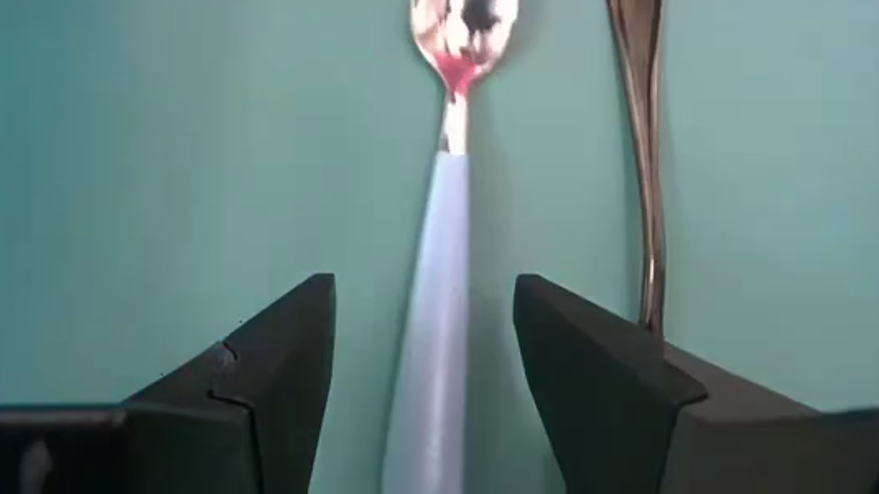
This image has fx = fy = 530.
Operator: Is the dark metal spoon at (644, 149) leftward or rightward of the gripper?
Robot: Hmm, right.
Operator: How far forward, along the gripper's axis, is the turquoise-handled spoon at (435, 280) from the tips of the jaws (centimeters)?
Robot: The turquoise-handled spoon at (435, 280): 0.8 cm.
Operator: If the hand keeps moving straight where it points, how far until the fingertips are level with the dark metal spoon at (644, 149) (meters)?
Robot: It's 0.035 m.
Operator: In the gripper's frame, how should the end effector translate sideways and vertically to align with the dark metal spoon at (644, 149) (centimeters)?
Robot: It's 5.7 cm right and 2.2 cm up in the gripper's frame.
